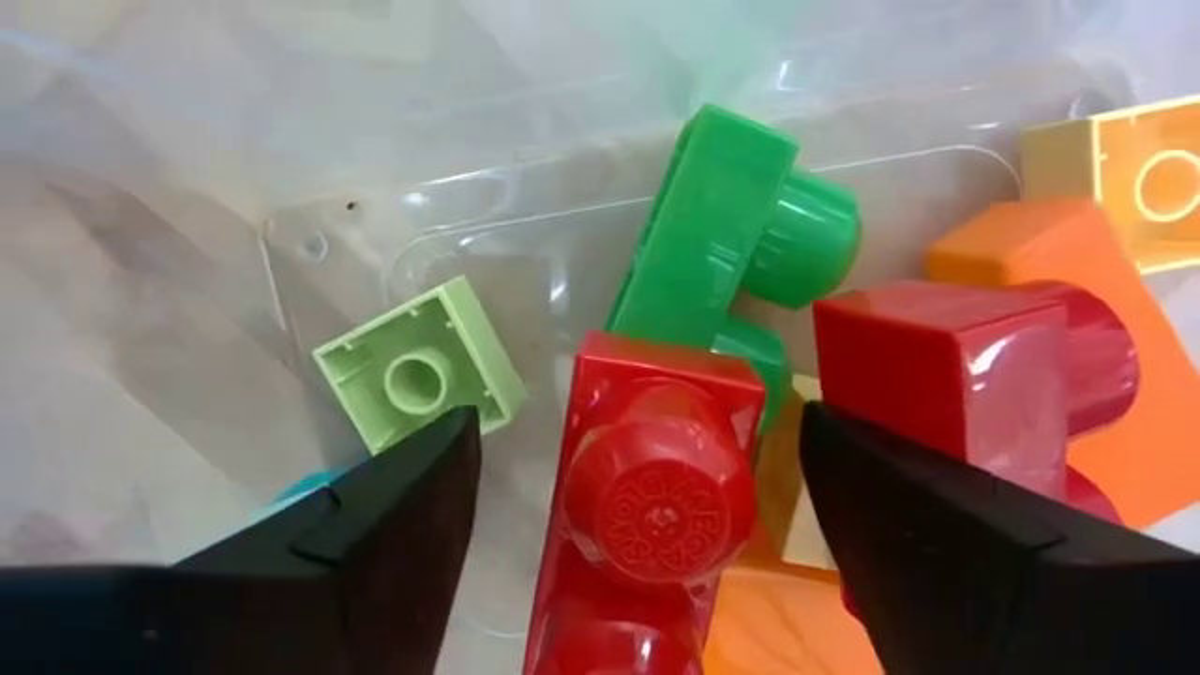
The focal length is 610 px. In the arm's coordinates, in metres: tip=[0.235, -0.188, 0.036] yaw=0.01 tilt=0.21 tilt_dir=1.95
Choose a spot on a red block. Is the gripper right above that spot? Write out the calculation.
Red block: at (638, 507)
Where the gripper would land: (654, 440)
Offset right in the image: about -0.002 m
Offset up in the image: about 0.002 m
Image right, in the arm's axes = (cos(yaw), sin(yaw)) = (cos(0.01), sin(0.01)) = (1.000, 0.010)
Image up, in the arm's axes = (-sin(yaw), cos(yaw)) = (-0.010, 1.000)
Move = offset right * image right + offset up * image up = -0.002 * (1.000, 0.010) + 0.002 * (-0.010, 1.000) = (-0.002, 0.002) m
Goal = tip + move = (0.235, -0.188) + (-0.002, 0.002) = (0.233, -0.186) m
Length of the move = sqrt((-0.002)^2 + 0.002^2) = 0.003 m
Lined up (within 0.02 m)? 0.003 < 0.02, so yes
